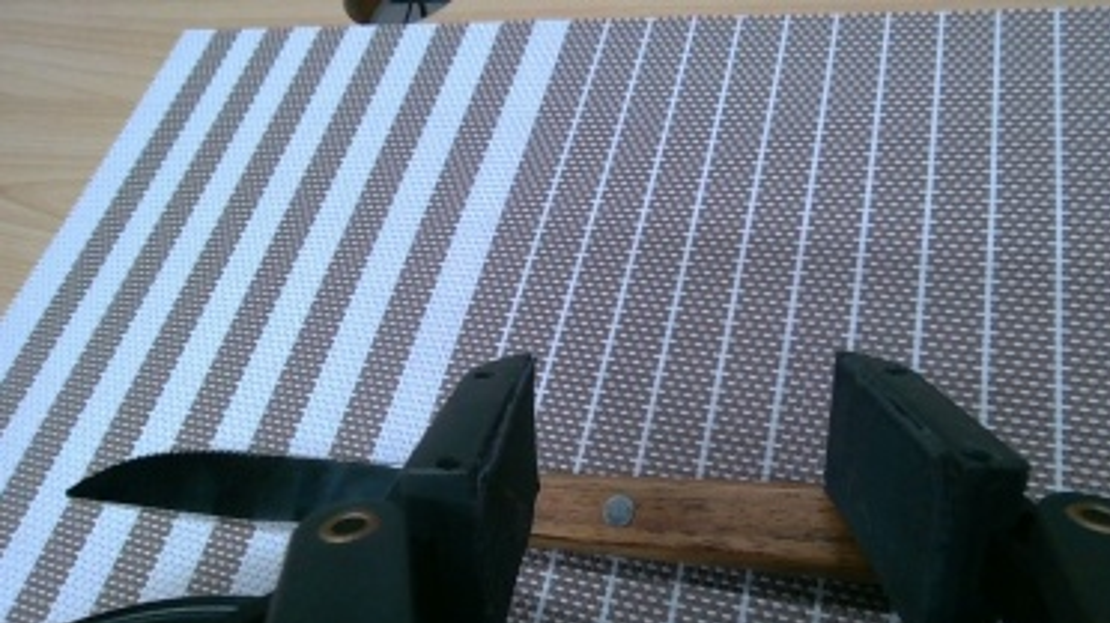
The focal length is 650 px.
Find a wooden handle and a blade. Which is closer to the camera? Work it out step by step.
Wooden handle: pixel (753, 526), depth: about 9.6 cm
Blade: pixel (240, 484), depth: about 14.9 cm
Depths: 9.6 < 14.9
Answer: wooden handle
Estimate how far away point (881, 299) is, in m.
0.136
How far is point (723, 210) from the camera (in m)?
0.153
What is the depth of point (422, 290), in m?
0.163
